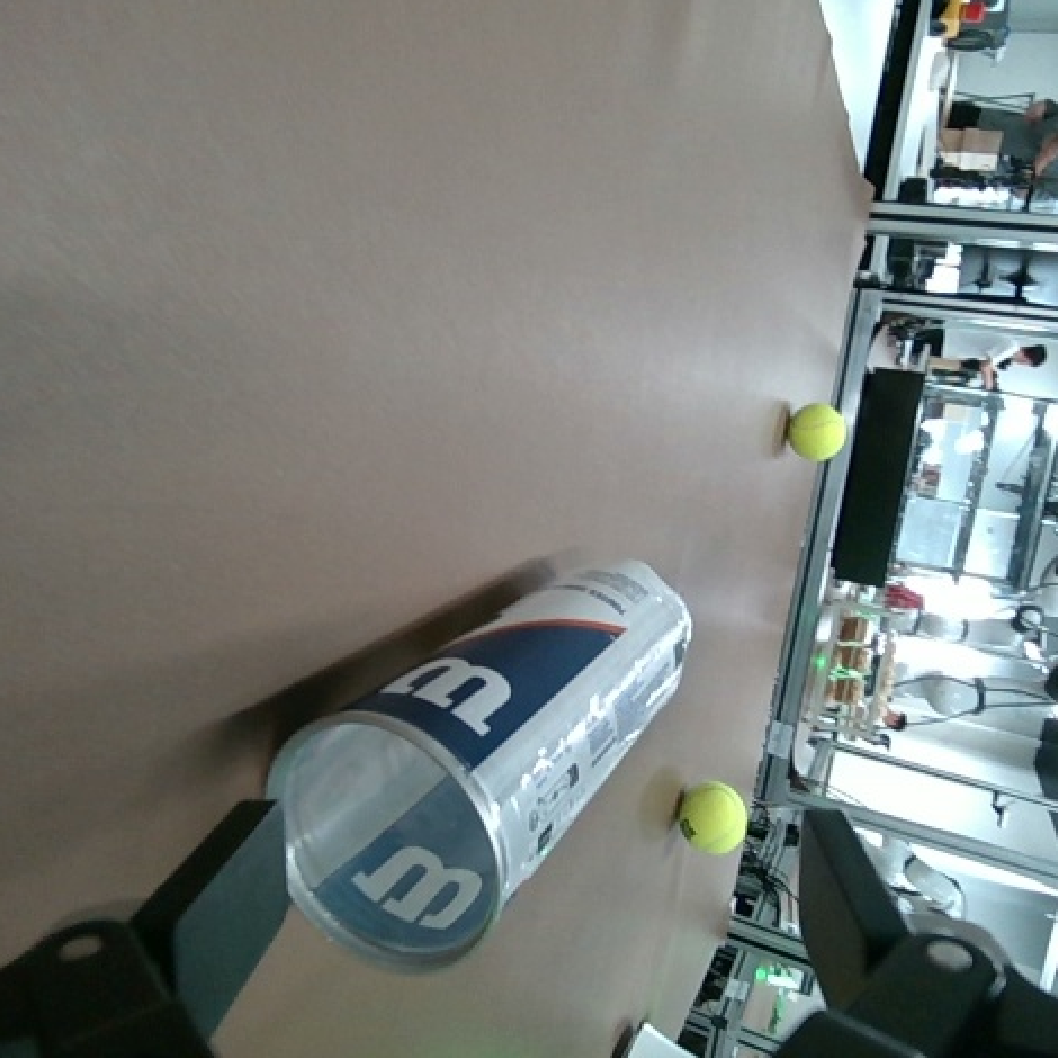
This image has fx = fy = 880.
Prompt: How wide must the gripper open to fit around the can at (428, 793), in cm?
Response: About 6.9 cm.

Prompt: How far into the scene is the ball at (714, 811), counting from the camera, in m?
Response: The depth is 0.838 m.

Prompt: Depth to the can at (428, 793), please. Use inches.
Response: Depth: 9.9 in.

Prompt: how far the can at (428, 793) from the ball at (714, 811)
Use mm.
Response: Approximately 638 mm.

